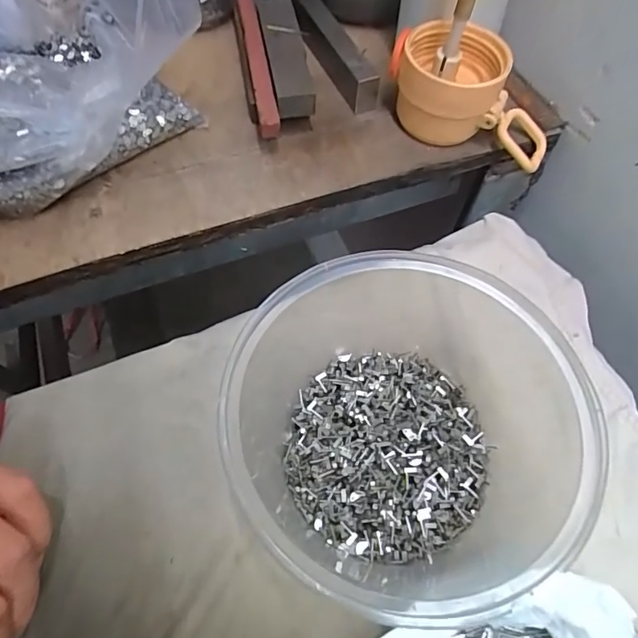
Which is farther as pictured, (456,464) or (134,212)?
(134,212)

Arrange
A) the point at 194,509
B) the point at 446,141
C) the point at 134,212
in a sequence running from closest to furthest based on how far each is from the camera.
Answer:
the point at 194,509, the point at 134,212, the point at 446,141

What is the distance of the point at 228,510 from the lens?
0.224 metres

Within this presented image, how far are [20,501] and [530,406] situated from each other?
21.2 cm

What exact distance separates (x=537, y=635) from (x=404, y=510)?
74 millimetres

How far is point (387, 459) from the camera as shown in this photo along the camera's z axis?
0.226 meters

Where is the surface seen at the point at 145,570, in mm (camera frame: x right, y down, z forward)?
(-76, 110, 213)

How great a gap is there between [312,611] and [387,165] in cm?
24.9

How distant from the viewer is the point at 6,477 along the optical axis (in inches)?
7.31

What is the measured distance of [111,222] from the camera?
0.913ft

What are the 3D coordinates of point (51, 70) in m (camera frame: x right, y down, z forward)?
(-0.166, -0.155, 0.298)

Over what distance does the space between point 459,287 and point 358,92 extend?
161 mm

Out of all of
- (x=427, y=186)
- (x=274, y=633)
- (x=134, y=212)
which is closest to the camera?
(x=274, y=633)

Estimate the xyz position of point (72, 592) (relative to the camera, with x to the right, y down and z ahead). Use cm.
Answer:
(-10.6, 11.7, 20.8)

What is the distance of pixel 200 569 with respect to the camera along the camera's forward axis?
212mm

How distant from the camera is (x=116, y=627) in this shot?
0.664 feet

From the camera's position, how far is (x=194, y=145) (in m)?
0.312

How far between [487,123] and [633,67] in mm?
248

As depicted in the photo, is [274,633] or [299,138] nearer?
[274,633]

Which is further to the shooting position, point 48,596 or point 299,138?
point 299,138

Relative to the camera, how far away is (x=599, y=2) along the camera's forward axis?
0.374 metres

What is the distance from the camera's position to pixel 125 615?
204 mm

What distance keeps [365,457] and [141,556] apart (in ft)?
0.360
